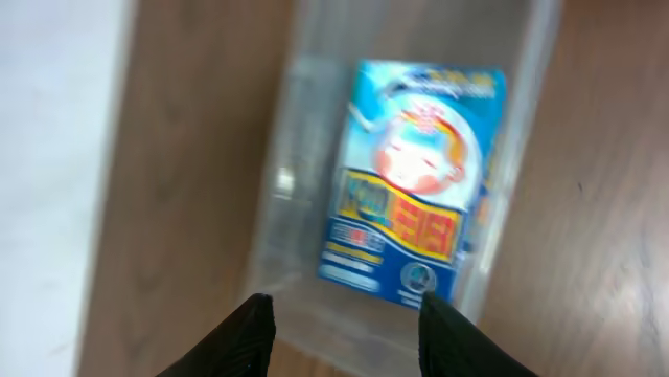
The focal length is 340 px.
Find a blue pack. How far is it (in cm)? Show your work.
Pixel: (425, 108)
Edge pixels: (382, 296), (435, 65)
Size in the image = √((435 − 382)² + (296 − 65)²) = 237 px
Actual size ≈ 16.9 cm
Depth = focal length × actual size / size in the image = 340 × 16.9 / 237 = 24.2 cm
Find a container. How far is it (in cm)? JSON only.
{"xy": [349, 328], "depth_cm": 29.5}
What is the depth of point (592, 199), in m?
0.228
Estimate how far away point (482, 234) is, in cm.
25.5
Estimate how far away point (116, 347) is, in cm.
41.5
